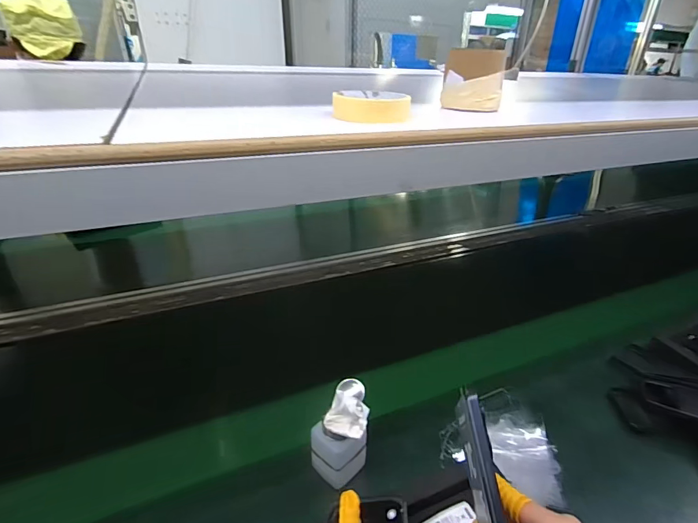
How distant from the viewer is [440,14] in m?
2.083

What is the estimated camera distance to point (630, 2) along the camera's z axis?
6.393ft

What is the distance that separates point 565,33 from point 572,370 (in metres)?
1.874

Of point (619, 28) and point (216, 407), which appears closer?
point (216, 407)

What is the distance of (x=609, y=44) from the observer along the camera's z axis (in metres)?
2.105

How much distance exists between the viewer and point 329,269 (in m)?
0.978

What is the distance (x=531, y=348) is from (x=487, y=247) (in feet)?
1.110

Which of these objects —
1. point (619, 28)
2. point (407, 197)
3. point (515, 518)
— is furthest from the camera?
point (407, 197)

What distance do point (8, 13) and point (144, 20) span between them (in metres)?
1.041

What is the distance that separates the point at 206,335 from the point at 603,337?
0.794m

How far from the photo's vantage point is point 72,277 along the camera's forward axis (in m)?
1.301

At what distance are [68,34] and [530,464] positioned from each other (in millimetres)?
1685

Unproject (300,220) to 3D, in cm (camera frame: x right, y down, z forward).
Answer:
(-33.3, -28.9, 291.4)

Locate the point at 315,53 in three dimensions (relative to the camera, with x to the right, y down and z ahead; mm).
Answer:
(-185, -1215, 2381)

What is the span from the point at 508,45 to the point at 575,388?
1.818 m

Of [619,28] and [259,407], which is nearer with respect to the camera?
[259,407]

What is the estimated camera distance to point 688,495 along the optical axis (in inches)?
19.02

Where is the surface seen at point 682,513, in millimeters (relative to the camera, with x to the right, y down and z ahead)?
(425, 322, 468)

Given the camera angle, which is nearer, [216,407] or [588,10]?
[216,407]

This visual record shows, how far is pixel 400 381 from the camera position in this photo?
83.4cm

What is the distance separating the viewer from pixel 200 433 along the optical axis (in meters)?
0.813

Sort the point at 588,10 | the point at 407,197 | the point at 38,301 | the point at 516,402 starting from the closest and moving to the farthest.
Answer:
the point at 516,402
the point at 38,301
the point at 588,10
the point at 407,197

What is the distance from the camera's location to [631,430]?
56.1 cm
